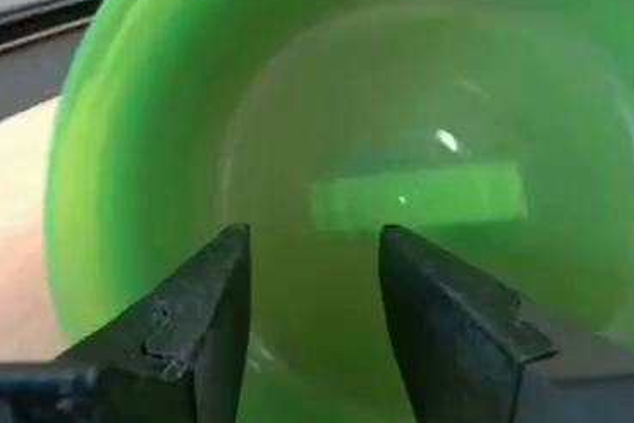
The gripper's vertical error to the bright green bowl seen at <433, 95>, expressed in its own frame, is 25 mm up.
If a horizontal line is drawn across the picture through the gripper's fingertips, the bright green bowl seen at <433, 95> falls above it.
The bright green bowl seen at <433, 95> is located 43 mm from the end effector's fingertips.
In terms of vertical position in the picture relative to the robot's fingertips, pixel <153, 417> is further down.
